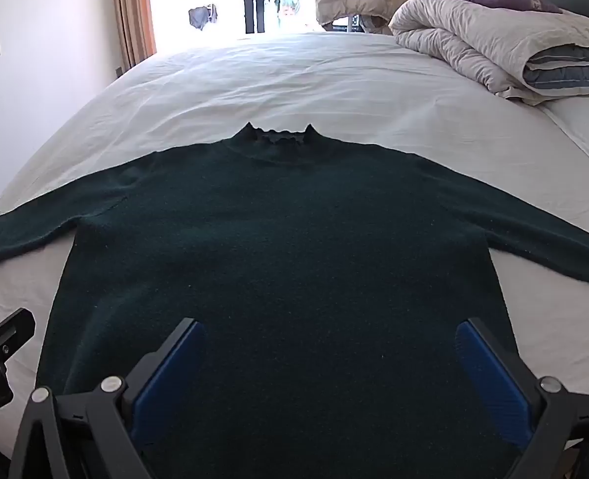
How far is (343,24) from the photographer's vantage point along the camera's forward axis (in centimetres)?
194.1

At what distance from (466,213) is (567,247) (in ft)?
0.559

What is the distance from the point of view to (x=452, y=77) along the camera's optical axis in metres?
0.853

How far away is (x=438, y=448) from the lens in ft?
0.583

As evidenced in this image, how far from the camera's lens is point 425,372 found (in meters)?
0.225

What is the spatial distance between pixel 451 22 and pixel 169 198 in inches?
47.06

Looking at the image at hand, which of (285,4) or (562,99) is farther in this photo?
(285,4)

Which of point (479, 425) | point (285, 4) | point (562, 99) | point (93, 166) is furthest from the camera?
point (285, 4)

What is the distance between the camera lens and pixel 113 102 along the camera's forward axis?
2.417 feet

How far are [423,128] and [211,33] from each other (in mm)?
3744

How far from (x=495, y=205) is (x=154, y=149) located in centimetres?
58.9

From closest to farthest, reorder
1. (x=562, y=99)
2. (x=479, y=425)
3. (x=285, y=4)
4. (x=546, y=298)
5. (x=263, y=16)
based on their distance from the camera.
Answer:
(x=479, y=425) → (x=546, y=298) → (x=562, y=99) → (x=263, y=16) → (x=285, y=4)

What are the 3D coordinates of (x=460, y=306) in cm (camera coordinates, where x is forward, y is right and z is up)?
(26.4, 16.2, -6.9)

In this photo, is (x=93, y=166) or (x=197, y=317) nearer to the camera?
(x=197, y=317)

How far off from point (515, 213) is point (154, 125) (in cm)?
70.9

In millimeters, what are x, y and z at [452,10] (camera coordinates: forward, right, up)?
(807, 583, 899)

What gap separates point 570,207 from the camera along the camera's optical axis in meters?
0.381

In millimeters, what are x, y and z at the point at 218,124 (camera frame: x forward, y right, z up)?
(563, -156, 226)

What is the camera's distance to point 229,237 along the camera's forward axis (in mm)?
340

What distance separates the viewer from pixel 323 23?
186.4cm

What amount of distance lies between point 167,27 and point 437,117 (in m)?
3.428

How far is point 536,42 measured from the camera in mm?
551

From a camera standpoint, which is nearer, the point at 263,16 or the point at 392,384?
the point at 392,384
